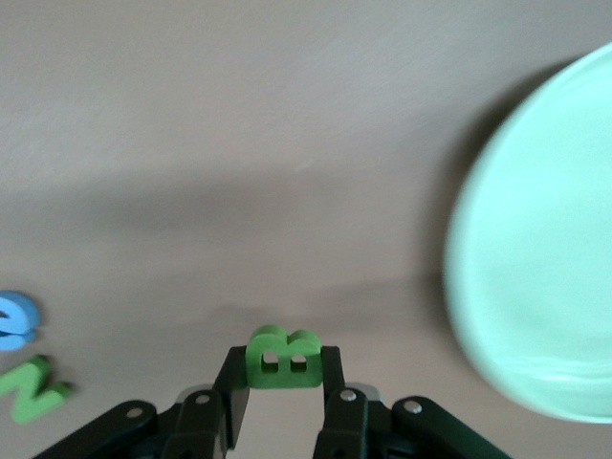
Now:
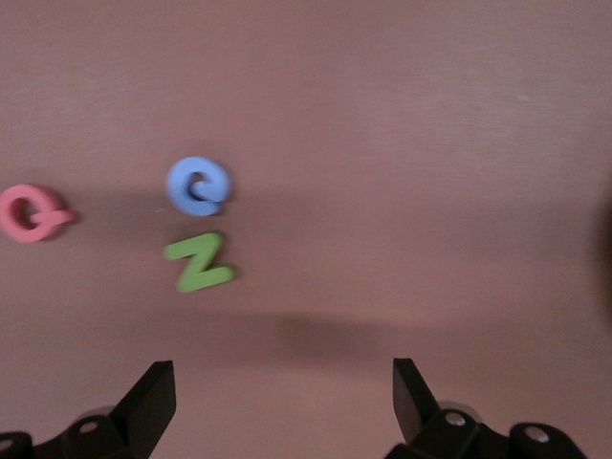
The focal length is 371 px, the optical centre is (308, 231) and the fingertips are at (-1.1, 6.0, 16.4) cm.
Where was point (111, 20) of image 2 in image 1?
out of view
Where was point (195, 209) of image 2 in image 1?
[3, 345]
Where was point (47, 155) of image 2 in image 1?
out of view
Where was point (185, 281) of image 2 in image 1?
[20, 413]
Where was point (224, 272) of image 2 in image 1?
[56, 396]
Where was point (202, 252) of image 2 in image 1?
[26, 383]
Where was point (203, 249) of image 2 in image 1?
[26, 379]
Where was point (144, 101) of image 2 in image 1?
out of view
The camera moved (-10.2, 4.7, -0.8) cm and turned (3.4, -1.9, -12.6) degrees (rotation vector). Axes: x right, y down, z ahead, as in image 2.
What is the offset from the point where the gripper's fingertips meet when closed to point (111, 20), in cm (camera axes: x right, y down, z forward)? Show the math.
Match in image 1: out of view, so can't triangulate
Depth ≈ 19.4 cm
Right of the camera ≈ -10.4 cm
Down from the camera ≈ -11.2 cm
From the fingertips = (right, down, depth) − fingertips = (-10.4, -11.2, 19.4) − (-1.1, 6.0, 16.4) = (-9.3, -17.2, 3.0) cm
Between the fingers? no
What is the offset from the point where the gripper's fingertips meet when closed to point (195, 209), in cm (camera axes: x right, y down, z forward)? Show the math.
Match in image 1: (3, 345)
Lens distortion: small
Corrected for the turn = (3, 345) rotated by (-3.4, 1.9, 12.6) degrees = (-1, 298)
Shift in x = -1 − 195 = -196 px
Pixels from centre = -1 − 308 = -309 px
Depth = (focal length × move right − pixels from centre × move ahead) / shift = (371 × (-10.2) − (-309) × (-0.8)) / (-196) = (-3784.2 − 247.2) / (-196) = -4031.4 / (-196) = 20.6 cm
Right of the camera = (x − centre x) × depth / focal length = (195 − 308) × 20.6 / 371 = -6.3 cm
Down from the camera = (y − centre y) × depth / focal length = (209 − 231) × 20.6 / 371 = -1.2 cm
From the fingertips = (right, down, depth) − fingertips = (-6.3, -1.2, 20.6) − (-1.1, 6.0, 16.4) = (-5.2, -7.2, 4.2) cm
Between the fingers? no
